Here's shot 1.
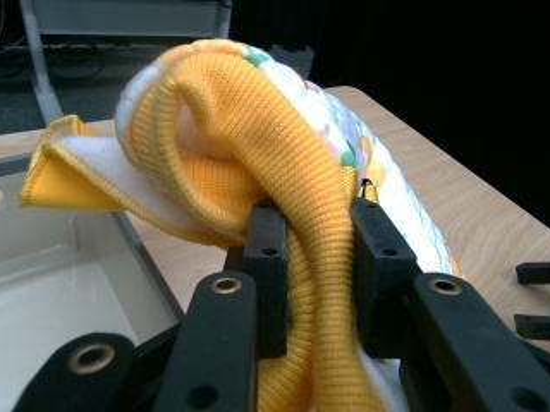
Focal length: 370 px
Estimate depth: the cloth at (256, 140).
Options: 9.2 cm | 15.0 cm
9.2 cm
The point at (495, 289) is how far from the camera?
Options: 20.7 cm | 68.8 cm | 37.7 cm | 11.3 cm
37.7 cm
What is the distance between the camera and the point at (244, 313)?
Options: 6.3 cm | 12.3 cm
6.3 cm
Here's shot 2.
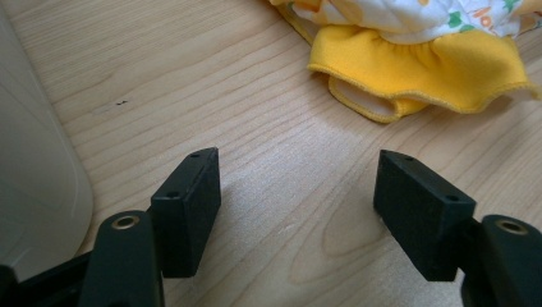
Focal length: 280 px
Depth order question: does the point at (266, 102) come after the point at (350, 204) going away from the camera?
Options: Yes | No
Yes
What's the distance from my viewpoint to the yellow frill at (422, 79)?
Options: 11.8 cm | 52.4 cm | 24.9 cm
11.8 cm
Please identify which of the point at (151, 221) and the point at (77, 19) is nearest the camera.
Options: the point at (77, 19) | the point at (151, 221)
the point at (151, 221)
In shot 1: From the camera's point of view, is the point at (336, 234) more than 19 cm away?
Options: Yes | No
No
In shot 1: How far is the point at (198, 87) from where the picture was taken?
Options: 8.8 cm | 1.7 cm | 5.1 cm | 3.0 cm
8.8 cm
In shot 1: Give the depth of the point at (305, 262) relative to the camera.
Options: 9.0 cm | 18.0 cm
9.0 cm
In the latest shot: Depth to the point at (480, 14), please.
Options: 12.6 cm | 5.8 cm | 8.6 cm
12.6 cm
